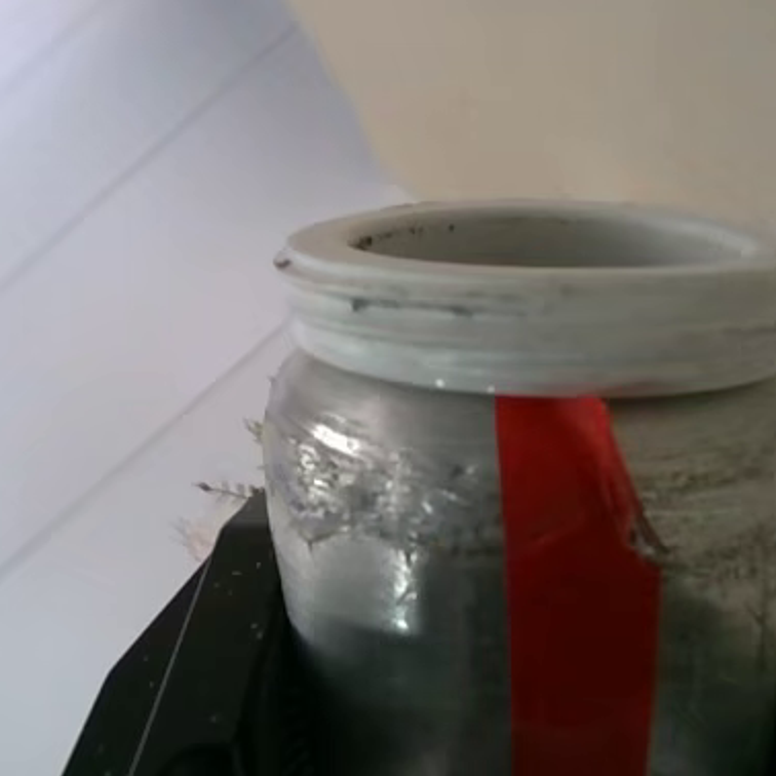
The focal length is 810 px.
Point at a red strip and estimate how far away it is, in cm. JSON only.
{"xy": [579, 590], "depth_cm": 5.7}
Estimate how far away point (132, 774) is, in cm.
5.6
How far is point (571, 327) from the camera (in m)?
0.054
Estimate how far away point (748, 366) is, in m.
0.059
